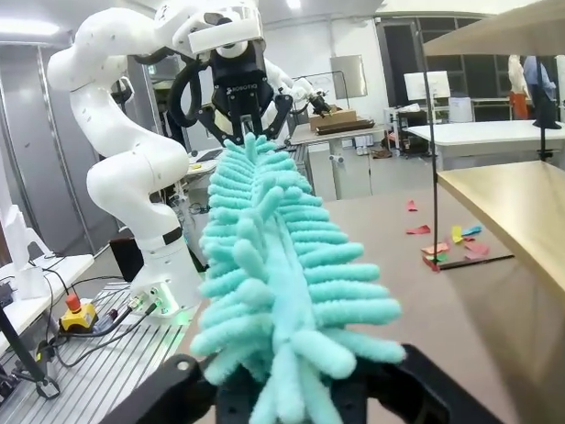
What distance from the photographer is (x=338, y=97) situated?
6112 mm

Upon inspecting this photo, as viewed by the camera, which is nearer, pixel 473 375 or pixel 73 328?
pixel 473 375

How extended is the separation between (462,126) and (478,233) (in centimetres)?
159.9

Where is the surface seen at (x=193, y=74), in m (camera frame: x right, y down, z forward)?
(-0.125, -0.196, 0.433)

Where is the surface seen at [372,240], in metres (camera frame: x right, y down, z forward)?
(0.180, 0.057, 0.641)

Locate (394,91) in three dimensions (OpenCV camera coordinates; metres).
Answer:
(2.267, -2.437, 6.125)

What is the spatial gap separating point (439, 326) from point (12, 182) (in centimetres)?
398.7

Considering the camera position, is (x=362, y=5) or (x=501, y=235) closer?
(x=501, y=235)

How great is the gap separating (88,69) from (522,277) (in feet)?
3.06

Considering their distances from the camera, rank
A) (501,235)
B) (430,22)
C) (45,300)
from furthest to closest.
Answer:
(430,22)
(45,300)
(501,235)

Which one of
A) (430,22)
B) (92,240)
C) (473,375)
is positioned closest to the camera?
(473,375)

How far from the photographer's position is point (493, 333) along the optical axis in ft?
1.10

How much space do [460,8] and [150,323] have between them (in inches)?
294.76

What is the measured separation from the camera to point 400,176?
3838 mm

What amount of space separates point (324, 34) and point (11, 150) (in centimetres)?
551.8

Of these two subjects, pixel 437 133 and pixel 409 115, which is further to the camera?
pixel 409 115

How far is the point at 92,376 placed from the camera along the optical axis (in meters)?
0.57

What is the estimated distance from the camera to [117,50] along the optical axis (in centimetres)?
57.5

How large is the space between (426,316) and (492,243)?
24.5cm

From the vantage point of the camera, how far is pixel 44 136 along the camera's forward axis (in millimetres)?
3224

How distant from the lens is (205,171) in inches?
90.23

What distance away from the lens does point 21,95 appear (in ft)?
9.10

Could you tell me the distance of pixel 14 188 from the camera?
2.79 metres
